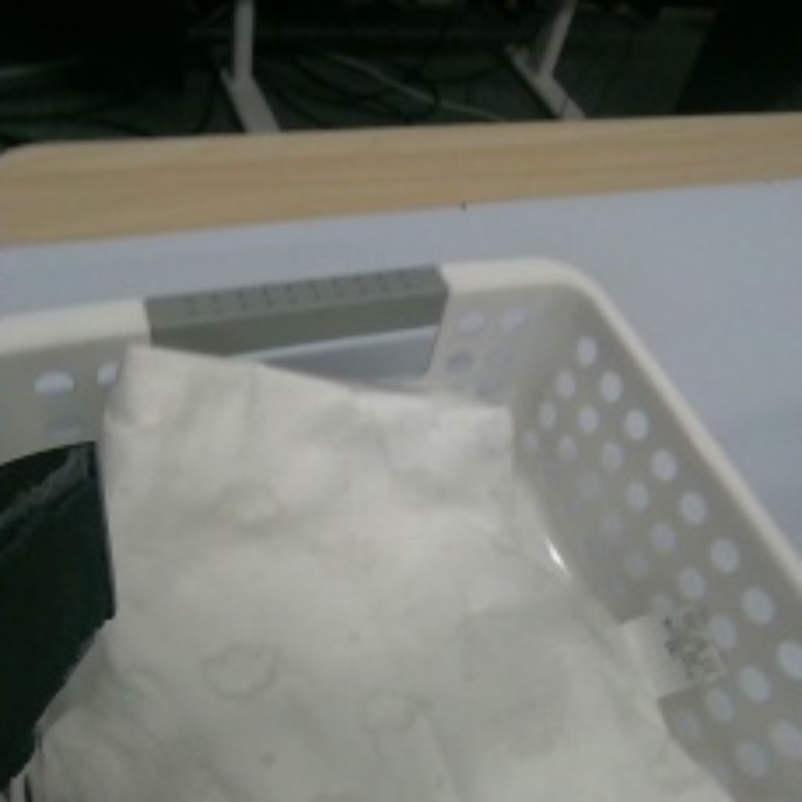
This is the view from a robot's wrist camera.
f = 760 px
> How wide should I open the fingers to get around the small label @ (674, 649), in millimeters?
20
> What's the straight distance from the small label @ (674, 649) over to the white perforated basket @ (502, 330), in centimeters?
10.3
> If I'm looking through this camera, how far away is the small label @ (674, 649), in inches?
8.1
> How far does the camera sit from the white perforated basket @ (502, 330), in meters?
0.232
